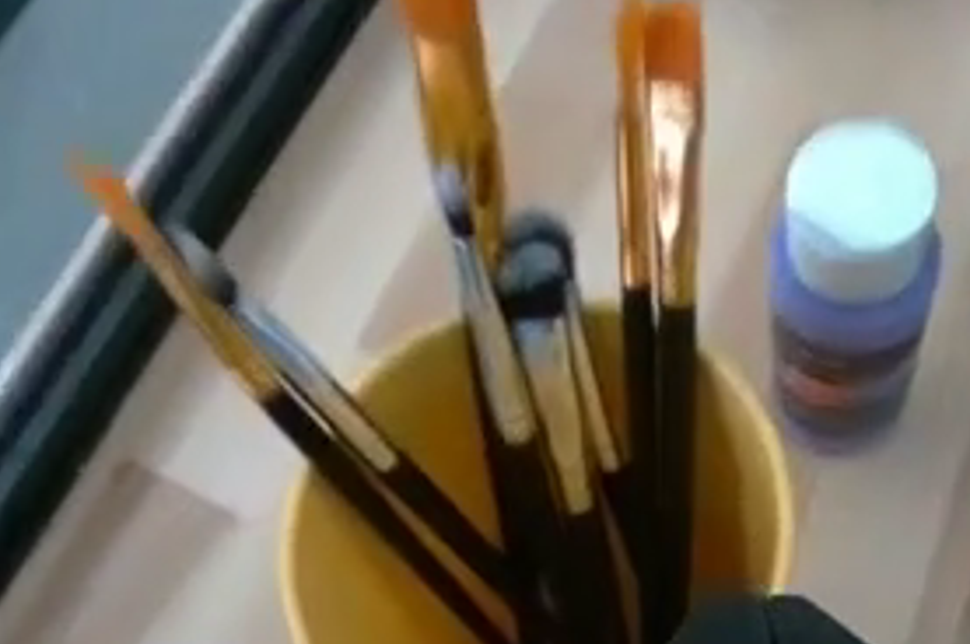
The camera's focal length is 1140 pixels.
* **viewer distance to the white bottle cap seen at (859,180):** 19.8 centimetres
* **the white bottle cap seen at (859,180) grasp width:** 2.5 centimetres
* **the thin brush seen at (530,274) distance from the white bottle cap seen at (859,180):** 6.3 centimetres
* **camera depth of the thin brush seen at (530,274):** 17.4 centimetres
